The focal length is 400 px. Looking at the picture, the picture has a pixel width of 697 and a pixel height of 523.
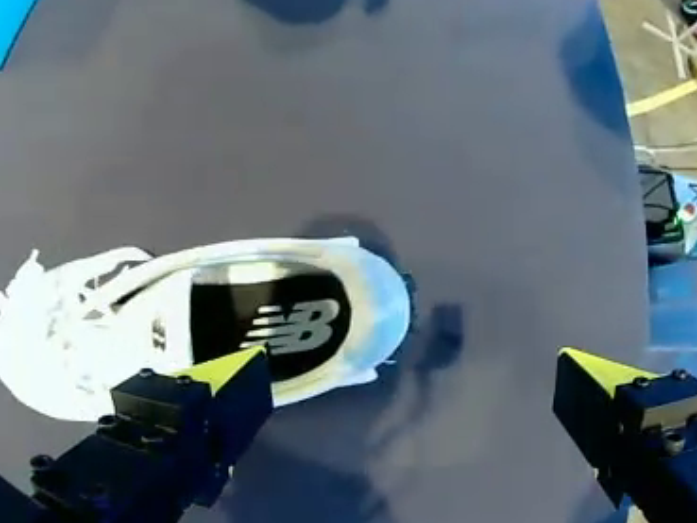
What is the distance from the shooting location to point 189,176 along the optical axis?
0.865 feet

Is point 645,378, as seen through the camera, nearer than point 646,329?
Yes

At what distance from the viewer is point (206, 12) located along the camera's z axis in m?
0.280

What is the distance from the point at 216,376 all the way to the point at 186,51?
286 millimetres

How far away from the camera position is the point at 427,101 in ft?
0.912

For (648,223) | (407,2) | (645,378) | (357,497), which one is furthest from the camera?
(648,223)

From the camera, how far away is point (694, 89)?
1.171m

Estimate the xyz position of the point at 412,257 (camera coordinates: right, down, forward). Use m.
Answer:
(0.043, -0.002, 0.264)

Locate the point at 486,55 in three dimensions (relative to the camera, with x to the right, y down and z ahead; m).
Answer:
(0.112, -0.171, 0.286)

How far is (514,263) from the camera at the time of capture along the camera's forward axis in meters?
0.266

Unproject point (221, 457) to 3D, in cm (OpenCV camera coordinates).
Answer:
(-3.0, 4.5, 8.1)

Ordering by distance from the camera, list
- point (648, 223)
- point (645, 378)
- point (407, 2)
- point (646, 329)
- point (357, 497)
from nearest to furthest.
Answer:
1. point (645, 378)
2. point (357, 497)
3. point (646, 329)
4. point (407, 2)
5. point (648, 223)

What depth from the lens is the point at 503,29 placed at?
0.291 m

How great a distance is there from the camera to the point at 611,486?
0.061 meters

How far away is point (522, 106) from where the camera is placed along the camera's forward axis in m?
0.281

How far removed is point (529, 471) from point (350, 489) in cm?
13.1

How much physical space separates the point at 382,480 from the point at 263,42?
335mm

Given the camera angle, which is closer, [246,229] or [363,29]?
[246,229]

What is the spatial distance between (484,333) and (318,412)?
4.87 inches

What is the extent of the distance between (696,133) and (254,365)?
1877mm

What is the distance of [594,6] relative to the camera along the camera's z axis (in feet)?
0.992

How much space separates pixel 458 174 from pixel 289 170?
0.119 meters

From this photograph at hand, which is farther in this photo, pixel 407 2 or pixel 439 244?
pixel 407 2
